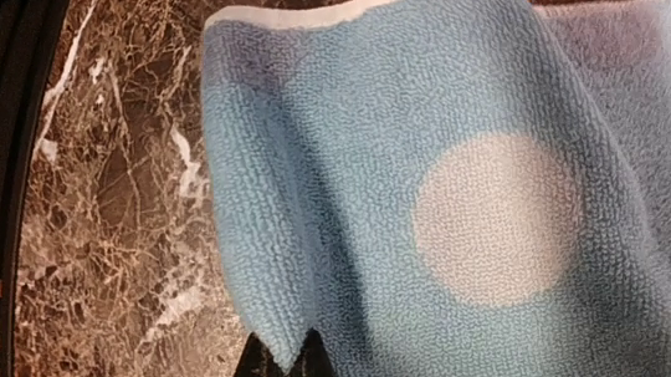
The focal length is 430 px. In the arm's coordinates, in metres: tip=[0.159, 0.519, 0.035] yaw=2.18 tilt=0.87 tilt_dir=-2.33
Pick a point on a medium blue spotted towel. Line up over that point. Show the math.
Medium blue spotted towel: at (449, 159)
Going straight down, the gripper lands at: (283, 349)
Error right in the picture ≈ 0.044 m
Error up in the picture ≈ 0.045 m
Picture right, in the arm's axes = (cos(yaw), sin(yaw)) = (cos(2.18), sin(2.18)) = (-0.572, 0.820)
Picture up, in the arm's axes = (-sin(yaw), cos(yaw)) = (-0.820, -0.572)
Move = error right × picture right + error up × picture up = 0.044 × (-0.572, 0.820) + 0.045 × (-0.820, -0.572) = (-0.062, 0.010) m
New position = tip + move = (0.159, 0.519) + (-0.062, 0.010) = (0.097, 0.529) m
Length of the move = √((-0.062)² + 0.010²) = 0.063 m
Lined up to begin with (within 0.02 m)? 0.063 ≥ 0.02, so no
